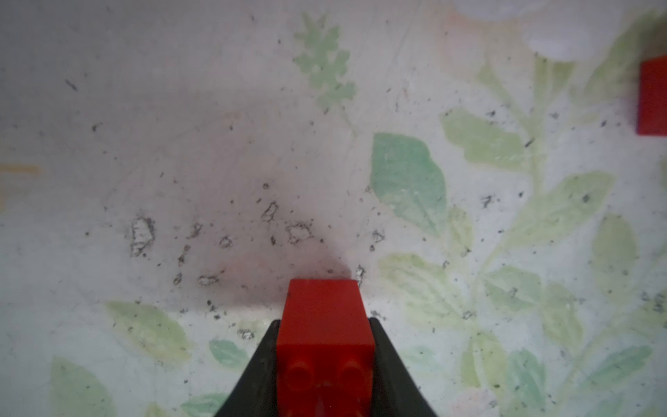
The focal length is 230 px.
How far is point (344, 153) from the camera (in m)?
0.104
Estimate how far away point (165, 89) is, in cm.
9.4
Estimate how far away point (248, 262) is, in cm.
11.0
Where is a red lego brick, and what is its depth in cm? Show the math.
Pixel: (325, 345)
Opposite edges: (276, 348), (374, 348)
Apparent size = 374 - 276 = 98 px
Real size ~ 3.0 cm
Distance = focal length * real size / apparent size = 230 * 3.0 / 98 = 7.0 cm
